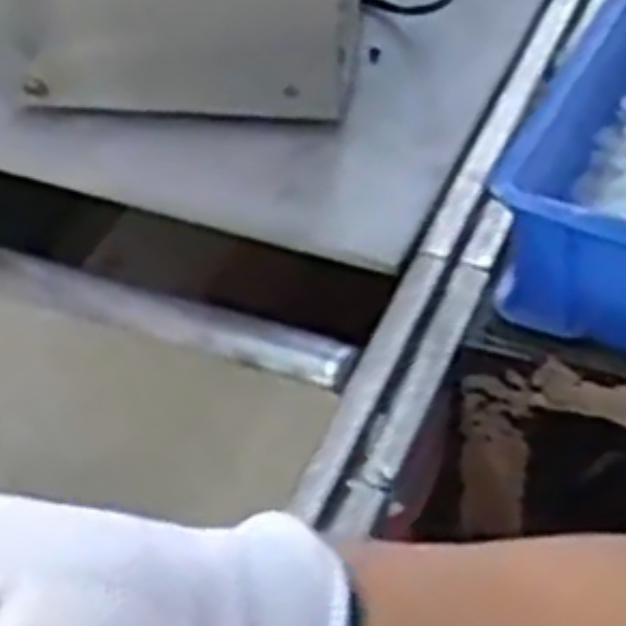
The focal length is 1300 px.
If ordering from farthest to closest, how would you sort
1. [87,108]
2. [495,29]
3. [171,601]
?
[495,29], [87,108], [171,601]

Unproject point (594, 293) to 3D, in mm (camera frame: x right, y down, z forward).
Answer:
(128, -9, 585)

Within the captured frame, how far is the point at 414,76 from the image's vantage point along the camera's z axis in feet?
2.58

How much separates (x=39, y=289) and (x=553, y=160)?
276mm

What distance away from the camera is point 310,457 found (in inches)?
23.39

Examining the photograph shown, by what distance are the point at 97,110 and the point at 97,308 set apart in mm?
125

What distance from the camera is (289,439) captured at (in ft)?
1.96

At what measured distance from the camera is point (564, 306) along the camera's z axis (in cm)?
60.1

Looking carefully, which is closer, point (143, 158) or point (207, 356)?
point (207, 356)

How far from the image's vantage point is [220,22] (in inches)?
27.57

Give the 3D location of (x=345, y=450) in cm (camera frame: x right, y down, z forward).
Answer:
(1.5, 6.3, 59.3)

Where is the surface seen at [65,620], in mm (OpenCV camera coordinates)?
(-52, 65, 276)

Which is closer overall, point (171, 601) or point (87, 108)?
point (171, 601)

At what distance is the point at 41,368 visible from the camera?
0.65 metres

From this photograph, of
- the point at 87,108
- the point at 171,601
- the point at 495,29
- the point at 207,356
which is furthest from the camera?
the point at 495,29

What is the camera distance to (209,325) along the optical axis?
68.0 centimetres

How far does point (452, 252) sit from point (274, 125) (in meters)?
0.13

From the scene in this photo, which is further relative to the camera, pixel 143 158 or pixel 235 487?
pixel 143 158

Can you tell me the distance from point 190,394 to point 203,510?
74mm

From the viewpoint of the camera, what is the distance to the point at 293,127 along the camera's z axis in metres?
0.74

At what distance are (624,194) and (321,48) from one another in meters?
0.19

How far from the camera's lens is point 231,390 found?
24.70 inches

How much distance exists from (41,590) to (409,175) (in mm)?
490
